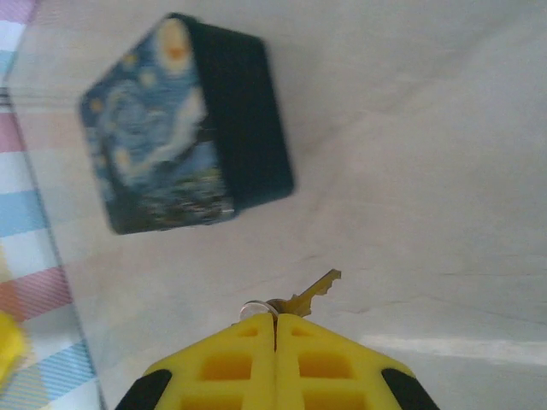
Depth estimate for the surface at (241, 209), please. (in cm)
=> The surface at (241, 209) sits about 21.5 cm away.
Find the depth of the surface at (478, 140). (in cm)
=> 17.6 cm, roughly.
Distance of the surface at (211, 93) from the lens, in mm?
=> Somewhere near 201 mm.
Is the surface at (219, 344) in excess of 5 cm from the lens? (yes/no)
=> yes
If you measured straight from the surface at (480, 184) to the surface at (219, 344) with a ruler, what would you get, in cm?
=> It comes to 16.9 cm.
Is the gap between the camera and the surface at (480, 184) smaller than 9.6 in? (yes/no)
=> yes
